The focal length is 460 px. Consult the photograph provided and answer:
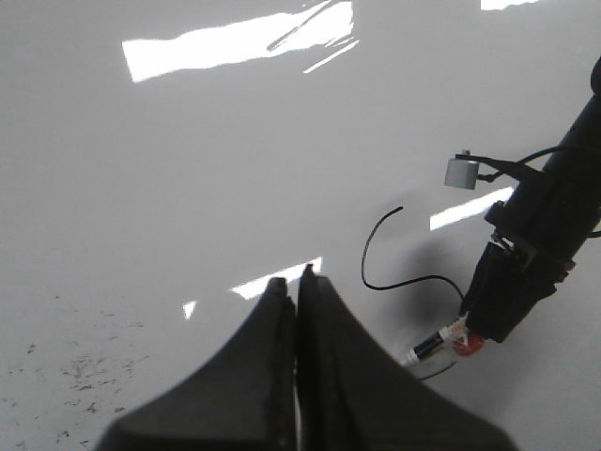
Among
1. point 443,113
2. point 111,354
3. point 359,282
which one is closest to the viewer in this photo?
point 111,354

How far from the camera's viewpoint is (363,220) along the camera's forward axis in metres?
0.47

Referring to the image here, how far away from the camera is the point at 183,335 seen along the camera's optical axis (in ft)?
1.28

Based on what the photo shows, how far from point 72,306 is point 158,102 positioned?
198 millimetres

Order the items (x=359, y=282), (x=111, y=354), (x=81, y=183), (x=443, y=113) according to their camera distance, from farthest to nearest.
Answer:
(x=443, y=113) → (x=359, y=282) → (x=81, y=183) → (x=111, y=354)

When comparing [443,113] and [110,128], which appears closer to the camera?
[110,128]

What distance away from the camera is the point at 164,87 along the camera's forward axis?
0.45m

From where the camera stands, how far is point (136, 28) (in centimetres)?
45.6

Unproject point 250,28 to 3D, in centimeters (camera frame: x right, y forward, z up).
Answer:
(-5.4, 49.2, 18.7)

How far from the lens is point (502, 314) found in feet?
1.27

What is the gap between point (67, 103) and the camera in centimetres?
41.7

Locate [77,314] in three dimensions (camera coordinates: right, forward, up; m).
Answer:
(-0.180, 0.374, -0.088)

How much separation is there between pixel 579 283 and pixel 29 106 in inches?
22.82

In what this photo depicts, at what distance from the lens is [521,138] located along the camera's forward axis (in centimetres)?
55.3

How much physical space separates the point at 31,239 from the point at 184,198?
0.414 ft

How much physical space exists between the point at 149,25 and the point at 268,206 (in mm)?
215

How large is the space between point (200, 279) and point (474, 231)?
0.29 m

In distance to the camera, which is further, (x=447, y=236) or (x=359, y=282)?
(x=447, y=236)

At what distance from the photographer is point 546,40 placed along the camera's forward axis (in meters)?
0.61

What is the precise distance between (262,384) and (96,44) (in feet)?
1.49

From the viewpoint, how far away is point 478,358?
45.4cm

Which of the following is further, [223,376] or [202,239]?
[202,239]

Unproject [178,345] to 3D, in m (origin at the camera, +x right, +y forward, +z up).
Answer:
(-0.102, 0.387, -0.118)
